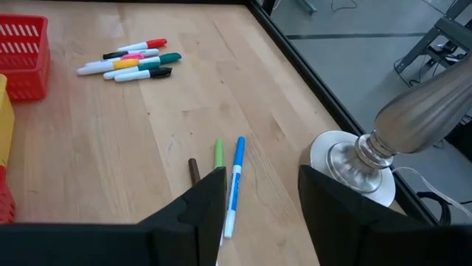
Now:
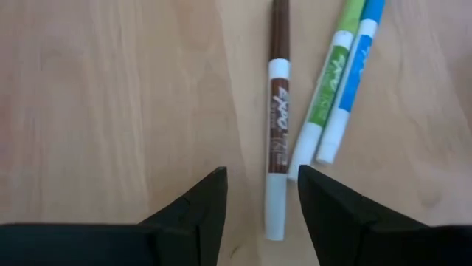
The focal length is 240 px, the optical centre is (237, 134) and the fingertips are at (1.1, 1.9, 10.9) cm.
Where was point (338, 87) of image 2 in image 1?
[229, 199]
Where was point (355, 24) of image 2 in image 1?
[231, 168]
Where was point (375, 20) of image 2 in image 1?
[240, 165]
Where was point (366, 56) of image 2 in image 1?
[239, 183]
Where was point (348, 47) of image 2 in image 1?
[230, 179]
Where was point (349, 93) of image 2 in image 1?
[234, 201]
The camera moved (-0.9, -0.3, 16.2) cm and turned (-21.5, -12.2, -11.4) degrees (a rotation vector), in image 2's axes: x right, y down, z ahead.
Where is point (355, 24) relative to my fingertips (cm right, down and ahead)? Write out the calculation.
Match in image 1: (231, 168)
Lens distortion: small
Without the rotation = (231, 168) rotated by (21.5, 12.2, 11.4) degrees = (286, 80)
Disparity in x = 286 - 355 = -69 px
Pixels from centre = 286 - 237 = 49 px
Depth = (focal length * move right - pixels from centre * move ahead) / disparity = (240 * (-0.9) - 49 * 16.2) / (-69) = (-216 - 793.8) / (-69) = -1009.8 / (-69) = 14.6 cm
Right of the camera = (x - centre x) * depth / focal length = (355 - 237) * 14.6 / 240 = 7.2 cm
Down from the camera = (y - centre y) * depth / focal length = (24 - 134) * 14.6 / 240 = -6.7 cm
Offset = (right, down, depth) - fingertips = (7.2, -6.7, 14.6) - (1.1, 1.9, 10.9) = (6.1, -8.6, 3.7) cm
Between the fingers? no
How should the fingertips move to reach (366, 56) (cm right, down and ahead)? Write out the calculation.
Match in image 1: (239, 183)
Lens distortion: small
Without the rotation = (239, 183) rotated by (21.5, 12.2, 11.4) degrees = (290, 97)
Disparity in x = 290 - 366 = -76 px
Pixels from centre = 290 - 237 = 53 px
Depth = (focal length * move right - pixels from centre * move ahead) / disparity = (240 * (-0.9) - 53 * 16.2) / (-76) = (-216 - 858.6) / (-76) = -1074.6 / (-76) = 14.1 cm
Right of the camera = (x - centre x) * depth / focal length = (366 - 237) * 14.1 / 240 = 7.6 cm
Down from the camera = (y - centre y) * depth / focal length = (56 - 134) * 14.1 / 240 = -4.6 cm
Offset = (right, down, depth) - fingertips = (7.6, -4.6, 14.1) - (1.1, 1.9, 10.9) = (6.5, -6.5, 3.2) cm
Between the fingers? no
